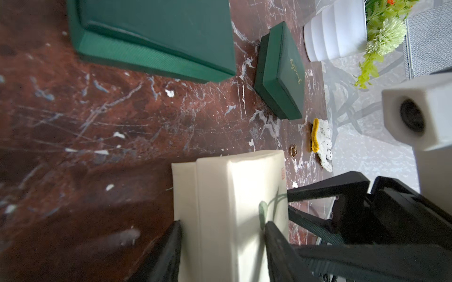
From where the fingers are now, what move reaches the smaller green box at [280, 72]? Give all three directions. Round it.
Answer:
Right by 2 inches, then up by 3 inches, then forward by 5 inches.
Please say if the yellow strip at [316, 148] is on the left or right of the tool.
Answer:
Right.
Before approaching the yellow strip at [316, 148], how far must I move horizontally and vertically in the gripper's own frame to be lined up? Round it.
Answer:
Right by 9 inches, then down by 4 inches.
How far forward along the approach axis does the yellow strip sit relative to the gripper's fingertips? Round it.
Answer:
10 inches.
